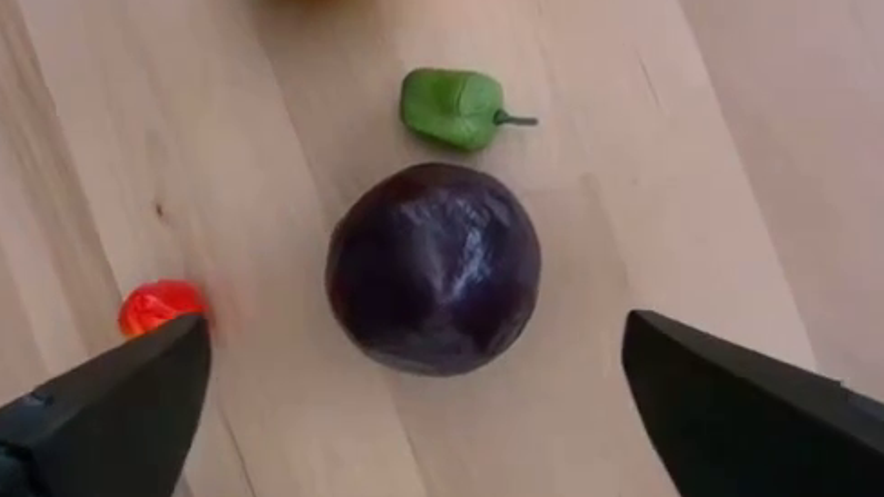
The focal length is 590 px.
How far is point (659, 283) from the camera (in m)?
0.204
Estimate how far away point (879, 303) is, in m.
0.192
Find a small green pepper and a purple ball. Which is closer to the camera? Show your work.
Small green pepper: pixel (456, 107), depth ≈ 19.1 cm
Purple ball: pixel (434, 267), depth ≈ 16.3 cm
Depths: 16.3 < 19.1
Closer to the camera: purple ball
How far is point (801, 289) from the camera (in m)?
0.196
